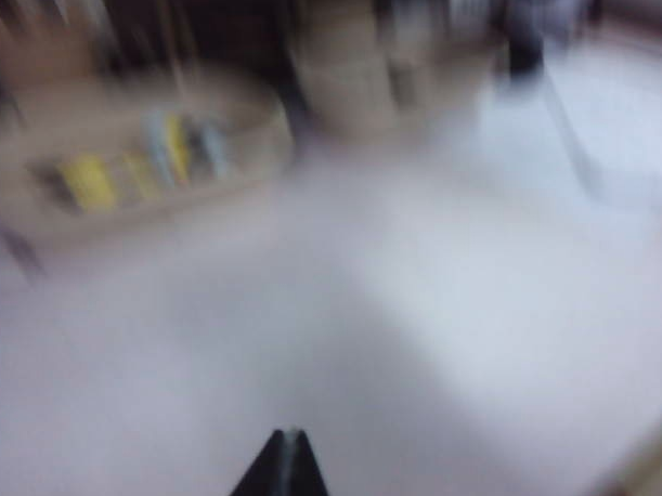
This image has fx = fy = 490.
Query: Compute the depth of the box near <49, 233> in camera coordinates.
Result: roughly 297 mm
Query: In three-dimensional space, how far apart are the box near <49, 233> and pixel <337, 96>?
Result: roughly 208 mm
Query: Where along the depth axis is pixel <658, 469>, counting from the camera?
Result: roughly 204 mm
Query: Pixel <268, 148> or pixel <5, 321>, farther from camera?
Result: pixel <268, 148>
Query: Check which of pixel <337, 96> and pixel <193, 423> is farther from the camera.
Result: pixel <337, 96>
Query: How far away does pixel <325, 361> sit from the point where this was shot?
Result: roughly 238 mm
Query: What's the depth of pixel <39, 247> in this frame?
Result: roughly 289 mm
Query: How far is pixel <39, 247> to pixel <193, 423>?
Result: roughly 153 mm
